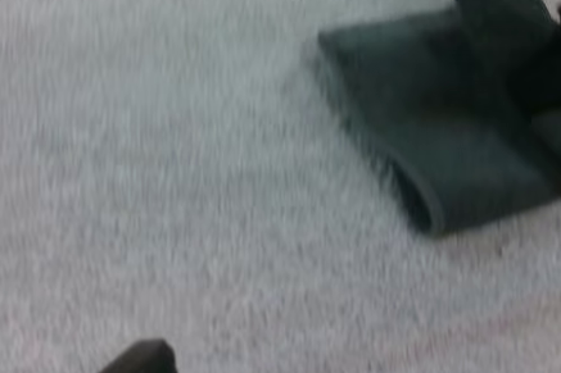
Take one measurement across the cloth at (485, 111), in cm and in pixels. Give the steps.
Real span ~ 12.9 cm
Opposite edges: (422, 14), (544, 202)
Span in pixels = sqrt((544 - 422)**2 + (202 - 14)**2) = 224 px
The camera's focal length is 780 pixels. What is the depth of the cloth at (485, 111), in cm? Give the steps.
Depth = focal length * real span / span in pixels = 780 * 12.9 / 224 = 44.9 cm
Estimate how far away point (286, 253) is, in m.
0.341
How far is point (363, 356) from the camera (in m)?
0.327
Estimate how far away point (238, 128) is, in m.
0.369
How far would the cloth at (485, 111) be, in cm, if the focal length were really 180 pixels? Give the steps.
Depth = focal length * real span / span in pixels = 180 * 12.9 / 224 = 10.4 cm
